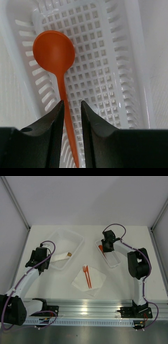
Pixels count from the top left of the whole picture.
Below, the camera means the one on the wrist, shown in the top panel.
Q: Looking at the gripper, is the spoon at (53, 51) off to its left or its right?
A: left
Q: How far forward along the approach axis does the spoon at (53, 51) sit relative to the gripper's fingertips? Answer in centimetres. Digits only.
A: 2.4
